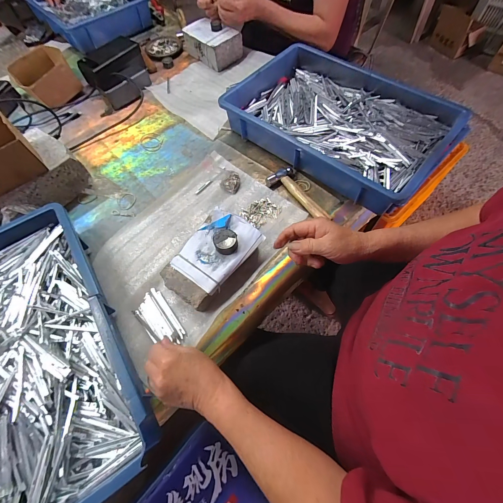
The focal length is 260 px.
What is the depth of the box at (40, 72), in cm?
69.4
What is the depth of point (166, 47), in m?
0.803
